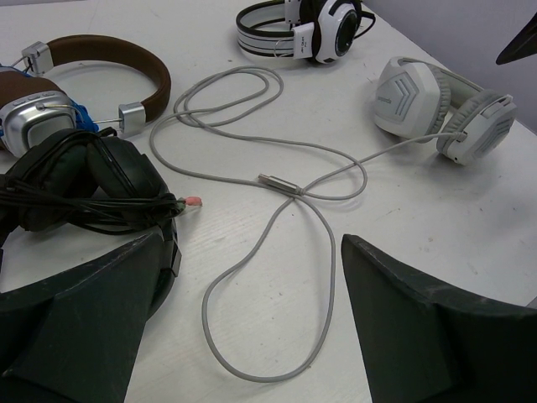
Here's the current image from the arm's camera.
- Should the gripper head left in the camera's view if it wants to get sideways closer to the cat-ear headphones at column 323, row 25?
= no
- Using a heat-style depth colormap where near is light and far is dark, would the cat-ear headphones at column 323, row 25 or the black headphones at column 49, row 186 be the darker patch? Answer the cat-ear headphones at column 323, row 25 or the black headphones at column 49, row 186.
= the cat-ear headphones
- Suppose a haze effect is added that grows stronger toward the bottom of the picture; which of the black headphones at column 49, row 186 or the cat-ear headphones at column 323, row 25 looks hazier?
= the black headphones
- From the camera's view, the grey ear cup at column 474, row 105 is on which side of the cat-ear headphones at column 323, row 25: left or right?
= right
- Tapping the grey ear cup at column 474, row 105 on its right edge sends it which way, toward the centre or away from the centre of the image?
= toward the centre
- In top-left-origin pixel coordinates, would checking whether the y of the black headphones at column 49, row 186 is below the y of the grey ear cup at column 474, row 105 numerically return true?
= no
